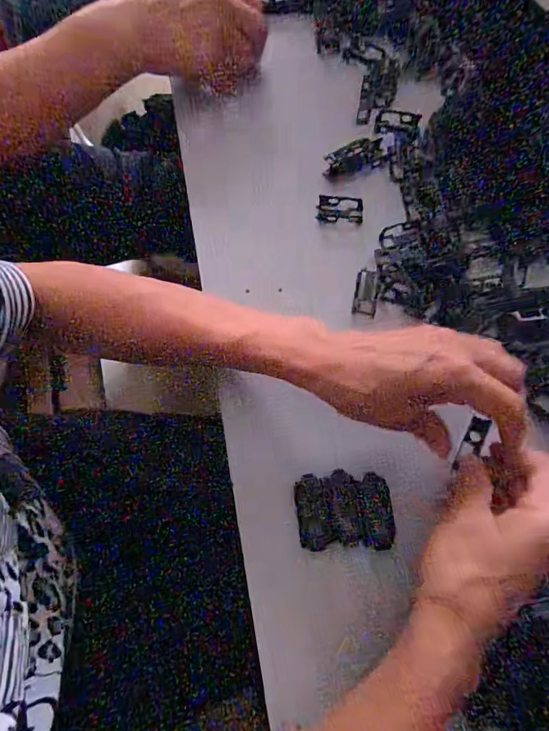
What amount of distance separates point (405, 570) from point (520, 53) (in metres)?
0.45

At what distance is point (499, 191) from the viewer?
1.231 feet

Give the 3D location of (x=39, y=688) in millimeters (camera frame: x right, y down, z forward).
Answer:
(-161, 221, 295)

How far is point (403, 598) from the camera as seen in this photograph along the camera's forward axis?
303 mm

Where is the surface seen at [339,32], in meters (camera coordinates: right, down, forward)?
(0.066, -0.337, 0.436)

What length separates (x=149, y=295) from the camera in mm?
293

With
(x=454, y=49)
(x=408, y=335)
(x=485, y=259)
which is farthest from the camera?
(x=454, y=49)

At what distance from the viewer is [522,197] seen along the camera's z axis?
1.210 feet

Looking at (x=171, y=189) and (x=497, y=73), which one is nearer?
(x=497, y=73)

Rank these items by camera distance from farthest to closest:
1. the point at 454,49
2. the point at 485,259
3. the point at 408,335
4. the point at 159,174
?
the point at 159,174
the point at 454,49
the point at 485,259
the point at 408,335

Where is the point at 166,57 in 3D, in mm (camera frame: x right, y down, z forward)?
(-96, -272, 381)

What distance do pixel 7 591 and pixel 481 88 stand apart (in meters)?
0.54

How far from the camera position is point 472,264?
36.3 cm

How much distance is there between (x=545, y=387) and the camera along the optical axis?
0.33m

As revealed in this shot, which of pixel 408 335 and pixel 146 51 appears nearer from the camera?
pixel 408 335

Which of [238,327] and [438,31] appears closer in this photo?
[238,327]

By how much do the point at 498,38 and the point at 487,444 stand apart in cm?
36.6

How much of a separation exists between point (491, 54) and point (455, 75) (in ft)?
0.10

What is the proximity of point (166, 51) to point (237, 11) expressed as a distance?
0.07m

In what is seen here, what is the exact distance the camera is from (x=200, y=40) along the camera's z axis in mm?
371

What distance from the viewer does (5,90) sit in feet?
1.28

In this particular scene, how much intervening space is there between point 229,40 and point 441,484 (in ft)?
1.32

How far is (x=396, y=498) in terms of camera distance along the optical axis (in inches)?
12.12
